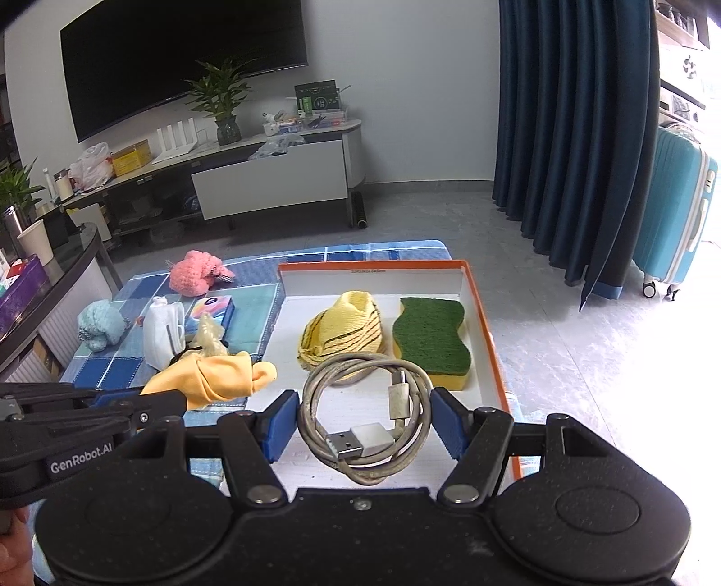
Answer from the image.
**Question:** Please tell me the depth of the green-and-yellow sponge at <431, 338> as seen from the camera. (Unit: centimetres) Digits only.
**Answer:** 30.9

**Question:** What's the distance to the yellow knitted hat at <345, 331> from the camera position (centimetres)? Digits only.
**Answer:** 28.8

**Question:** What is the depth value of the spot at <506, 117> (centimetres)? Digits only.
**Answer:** 118.0

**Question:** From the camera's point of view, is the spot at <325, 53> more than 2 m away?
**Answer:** nope

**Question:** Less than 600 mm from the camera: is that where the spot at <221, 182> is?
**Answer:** nope

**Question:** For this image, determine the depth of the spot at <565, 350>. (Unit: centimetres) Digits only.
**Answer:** 80.2

